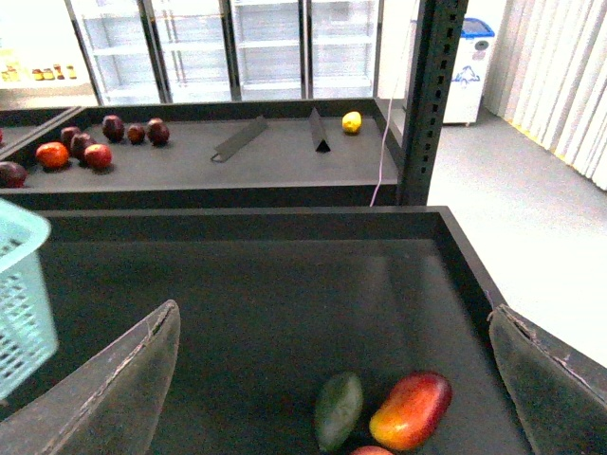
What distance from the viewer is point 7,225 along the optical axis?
17.10 inches

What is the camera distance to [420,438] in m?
0.437

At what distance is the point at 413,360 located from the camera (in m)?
0.557

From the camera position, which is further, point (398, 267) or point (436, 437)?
point (398, 267)

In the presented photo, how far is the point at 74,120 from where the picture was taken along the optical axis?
139.8 centimetres

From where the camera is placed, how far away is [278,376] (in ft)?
1.770

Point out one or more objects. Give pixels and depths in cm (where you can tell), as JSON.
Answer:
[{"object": "dark post", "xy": [432, 94], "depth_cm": 67.8}, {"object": "apple", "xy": [372, 449]}]

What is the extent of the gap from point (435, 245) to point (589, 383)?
766 millimetres

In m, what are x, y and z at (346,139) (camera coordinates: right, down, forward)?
(0.146, -0.316, 1.291)

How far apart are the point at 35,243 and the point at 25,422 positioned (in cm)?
42.5

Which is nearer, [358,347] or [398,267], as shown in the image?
[358,347]

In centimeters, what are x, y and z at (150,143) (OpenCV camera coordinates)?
(-53.9, -31.1, 132.1)

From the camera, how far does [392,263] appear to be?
76.1 centimetres

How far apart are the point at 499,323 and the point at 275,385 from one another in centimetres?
48.0

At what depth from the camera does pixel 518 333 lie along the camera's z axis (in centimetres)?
8.8

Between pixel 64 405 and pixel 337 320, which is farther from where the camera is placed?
pixel 337 320

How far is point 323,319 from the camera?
2.085 ft

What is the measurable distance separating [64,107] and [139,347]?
5.807 ft
